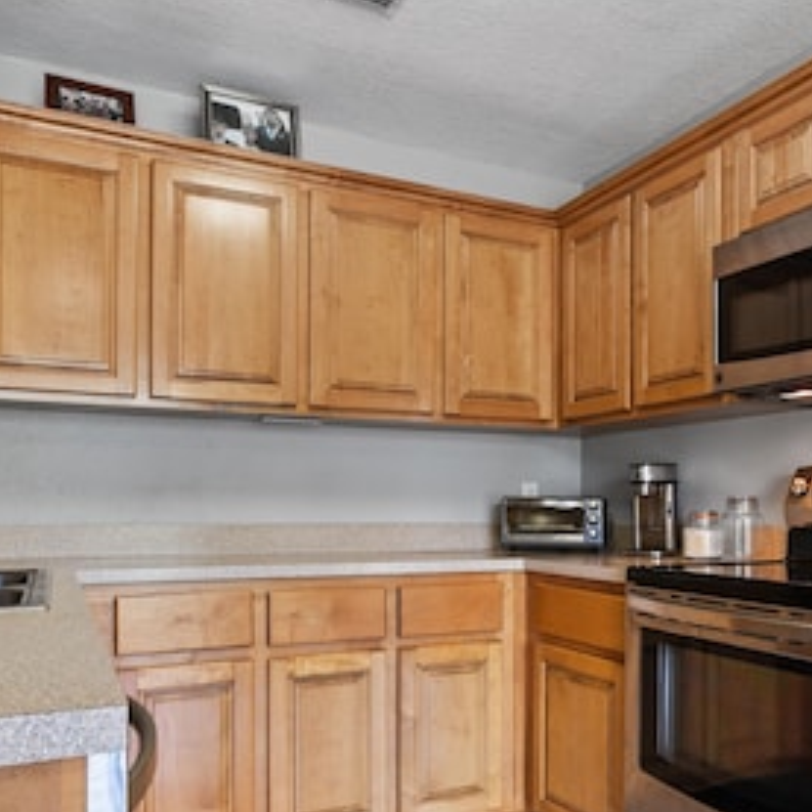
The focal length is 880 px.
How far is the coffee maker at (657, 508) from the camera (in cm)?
301.2
